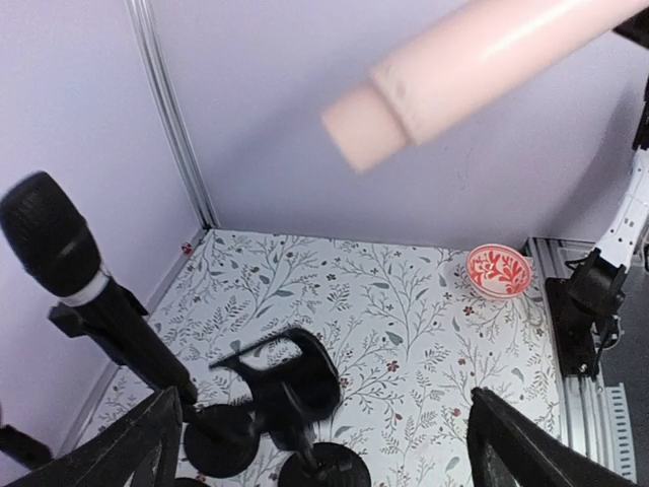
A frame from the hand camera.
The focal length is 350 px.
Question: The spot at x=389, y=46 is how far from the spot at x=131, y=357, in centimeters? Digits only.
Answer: 52.8

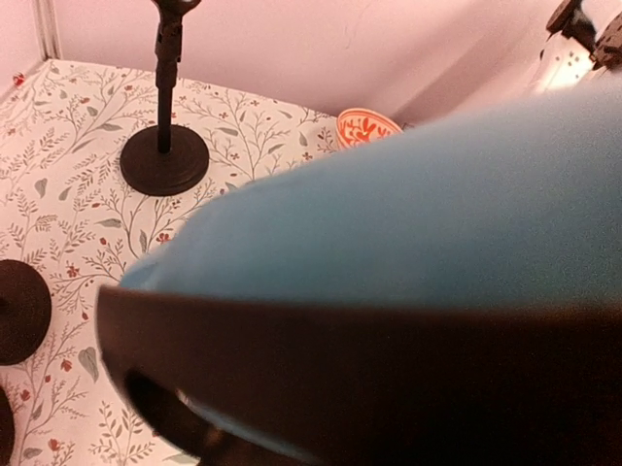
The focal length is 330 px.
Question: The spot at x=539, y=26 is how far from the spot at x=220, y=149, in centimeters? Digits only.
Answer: 56.2

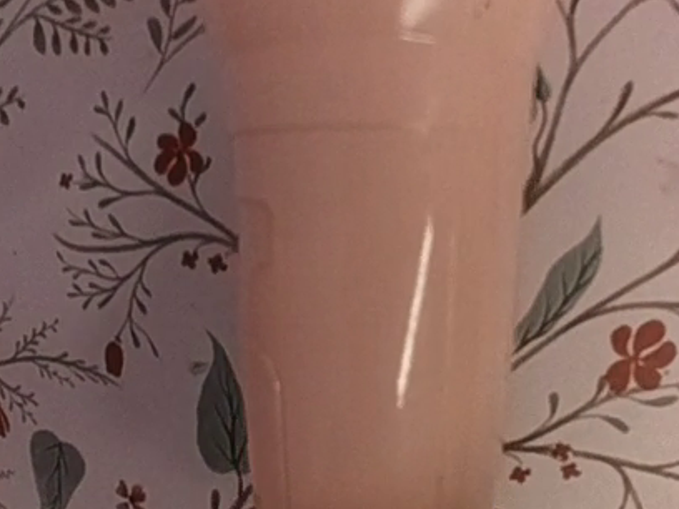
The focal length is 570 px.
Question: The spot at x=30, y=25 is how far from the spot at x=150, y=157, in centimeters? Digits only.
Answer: 5.7

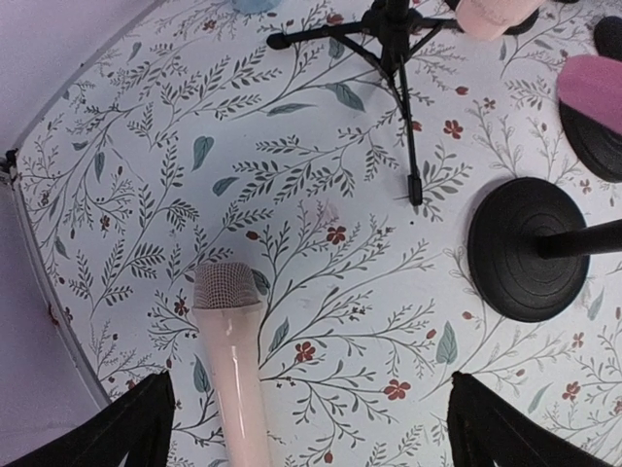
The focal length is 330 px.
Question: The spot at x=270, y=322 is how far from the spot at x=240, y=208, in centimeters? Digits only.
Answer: 9.1

